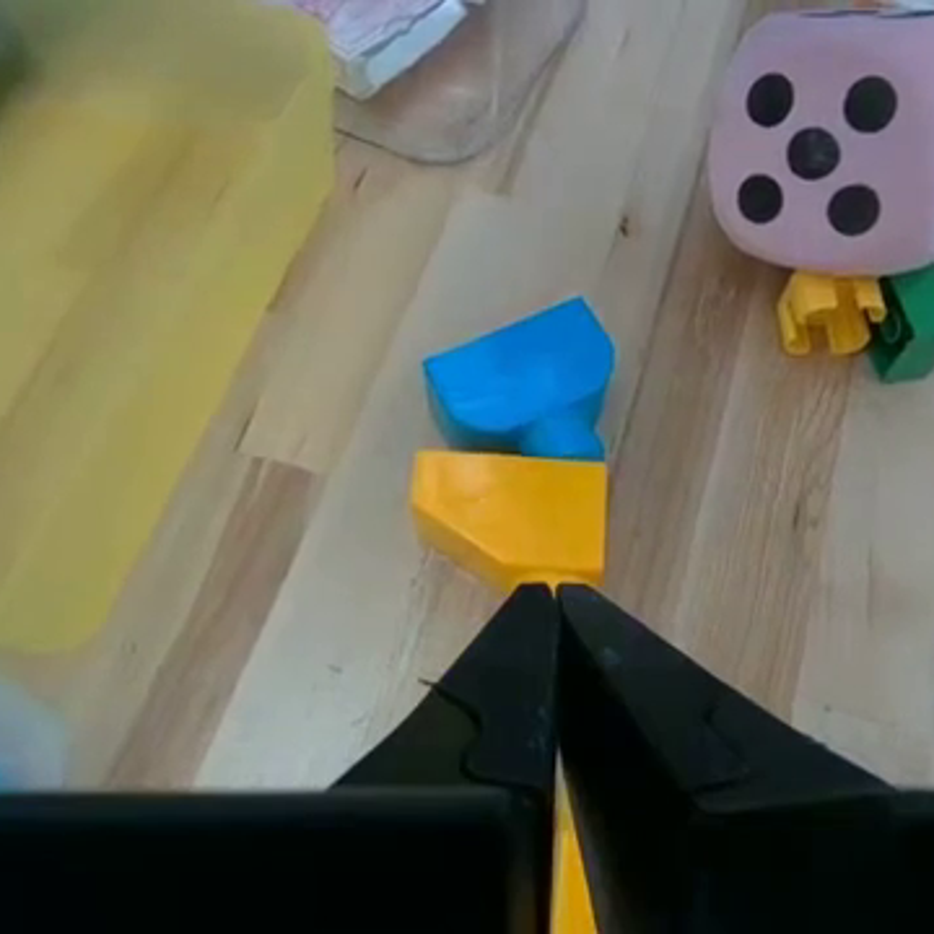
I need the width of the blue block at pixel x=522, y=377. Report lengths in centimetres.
6.4 centimetres
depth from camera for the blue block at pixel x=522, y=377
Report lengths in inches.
11.4 inches
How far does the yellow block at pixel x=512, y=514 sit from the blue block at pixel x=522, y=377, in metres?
0.052 metres
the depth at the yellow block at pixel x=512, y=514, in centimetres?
26.7 centimetres
